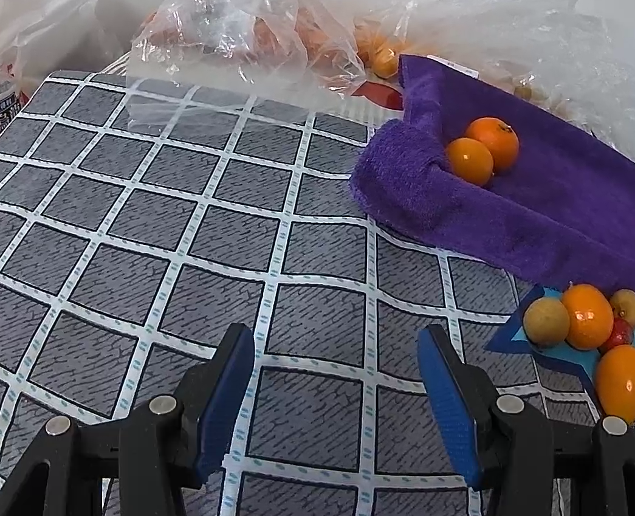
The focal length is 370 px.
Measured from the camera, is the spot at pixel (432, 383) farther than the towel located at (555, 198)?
no
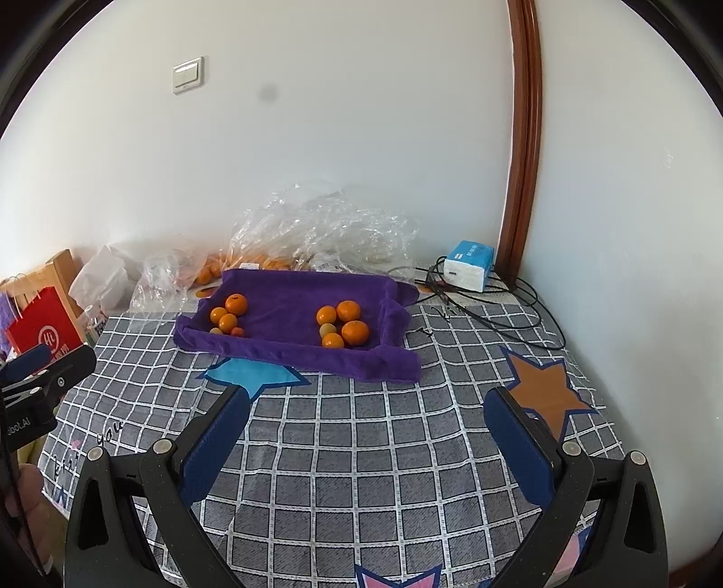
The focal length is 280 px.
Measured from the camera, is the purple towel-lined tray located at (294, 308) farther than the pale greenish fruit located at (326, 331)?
yes
